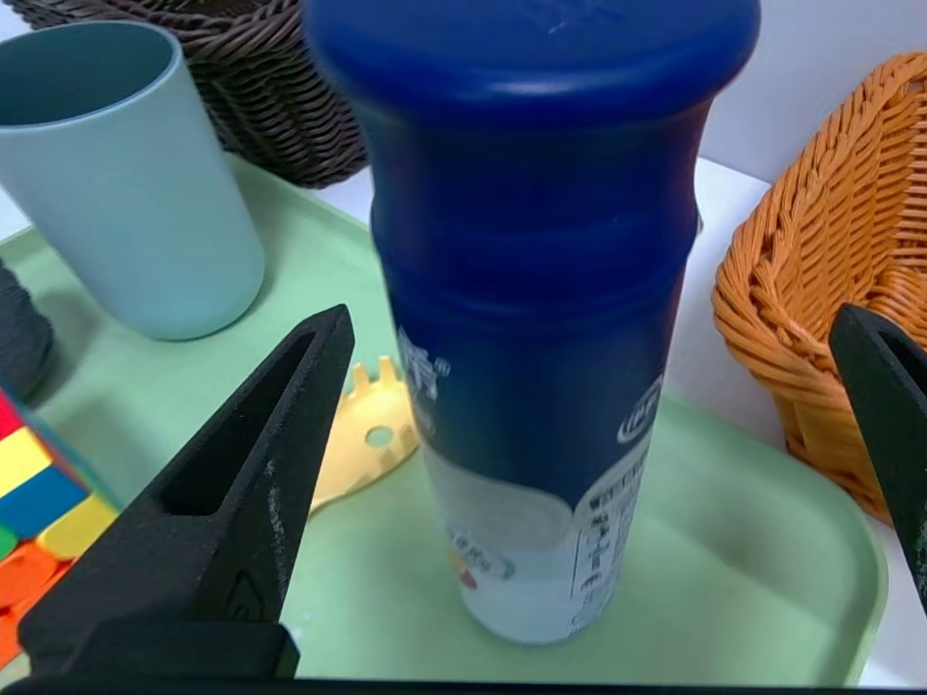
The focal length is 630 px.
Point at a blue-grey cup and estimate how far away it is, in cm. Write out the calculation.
Pixel: (167, 242)
Edges: (43, 237), (201, 104)
Apparent size = sqrt((201 - 43)^2 + (237 - 104)^2) = 207 px
True size: about 7.1 cm
Distance = focal length * true size / apparent size = 630 * 7.1 / 207 = 21.6 cm
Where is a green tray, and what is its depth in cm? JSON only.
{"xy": [750, 595], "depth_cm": 21.2}
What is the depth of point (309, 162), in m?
0.33
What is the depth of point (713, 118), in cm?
34.5
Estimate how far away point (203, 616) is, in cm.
6.9
